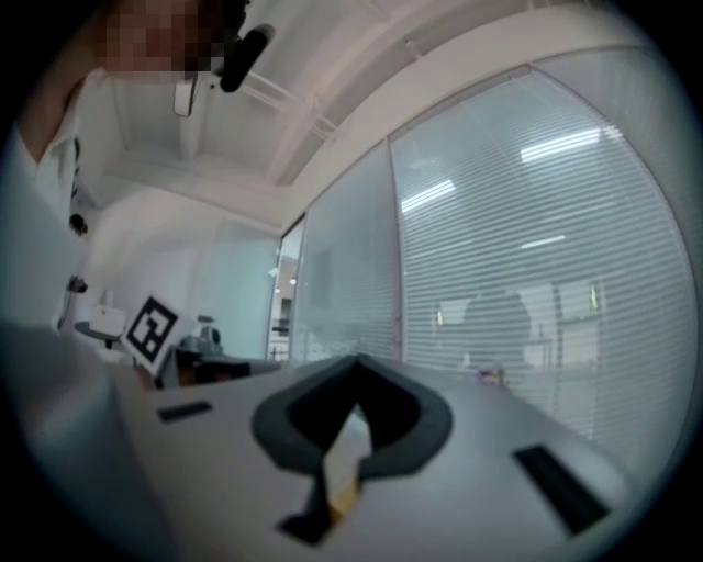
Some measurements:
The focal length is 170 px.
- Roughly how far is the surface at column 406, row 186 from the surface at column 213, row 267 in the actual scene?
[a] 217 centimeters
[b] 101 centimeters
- a
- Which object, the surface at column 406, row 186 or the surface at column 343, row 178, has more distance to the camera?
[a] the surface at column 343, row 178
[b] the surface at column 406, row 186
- a
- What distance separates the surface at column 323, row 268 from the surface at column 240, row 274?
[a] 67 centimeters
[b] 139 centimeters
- b
